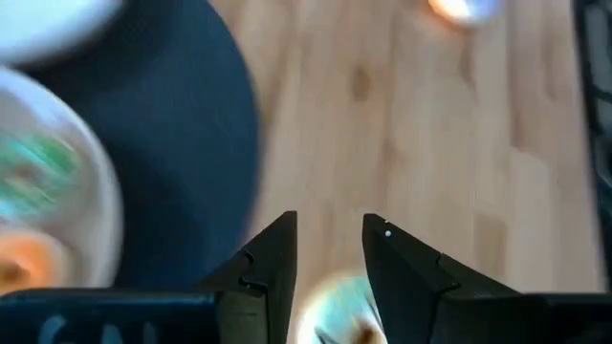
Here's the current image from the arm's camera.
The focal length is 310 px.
Query: How far laterally do the gripper fingers have to travel to be aligned with the white plate @ (32,110), in centimetres?
Result: Left: 17.6 centimeters
Query: Would moving the gripper 4 centimeters in its pointing direction leave it still before the white plate @ (32,110)? Write 1 for yes and 0 for no.
Result: 1
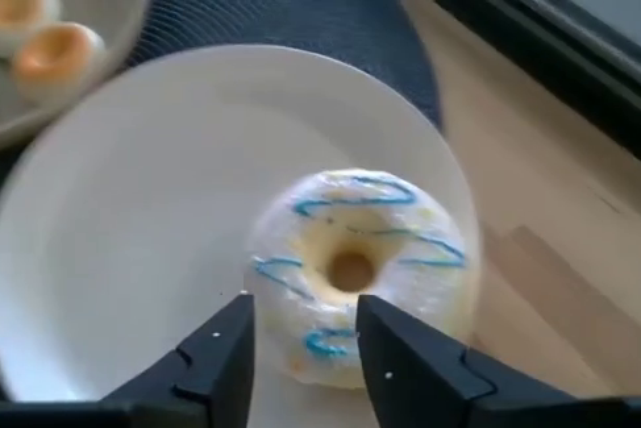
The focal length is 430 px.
Query: How far laterally do the gripper fingers have to travel to be aligned with the white donut @ (357,236), in centimetres?
Result: Right: 2.0 centimeters
Query: Would moving the gripper 5 centimeters in its pointing direction leave it still before the white plate @ (142,183)? Write 1 for yes and 0 for no.
Result: 1
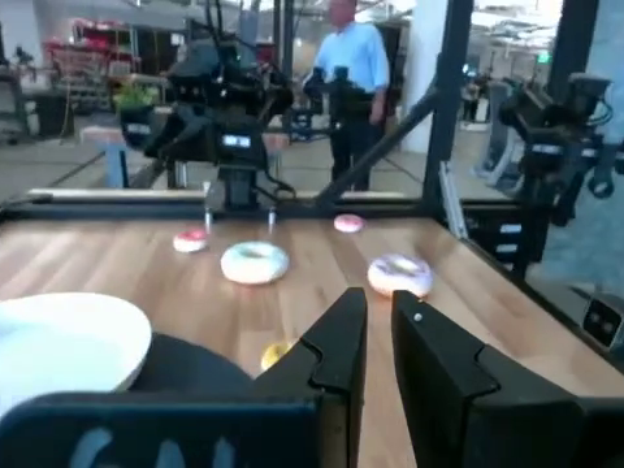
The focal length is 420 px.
Query: How far laterally do the gripper fingers have to travel to be aligned with the pale glazed donut @ (254,260), in centimetres?
Result: Left: 12.7 centimeters
Query: Would moving the gripper 60 centimeters in its pointing direction leave it still before the pale glazed donut @ (254,260)? Write 1 for yes and 0 for no.
Result: 0
